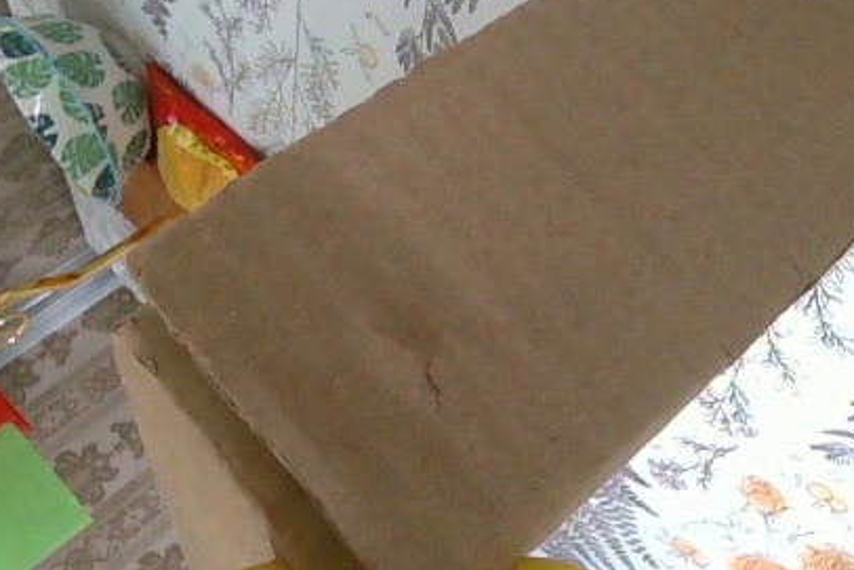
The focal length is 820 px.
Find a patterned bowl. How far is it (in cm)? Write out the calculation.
Pixel: (72, 83)
Edges: (36, 17), (131, 172)
Apparent size = √((131 - 36)² + (172 - 17)²) = 182 px
Real size ≈ 9.3 cm
Depth = focal length × real size / apparent size = 820 × 9.3 / 182 = 41.9 cm
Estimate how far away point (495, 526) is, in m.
0.087
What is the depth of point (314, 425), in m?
0.088
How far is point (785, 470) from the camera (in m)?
0.276
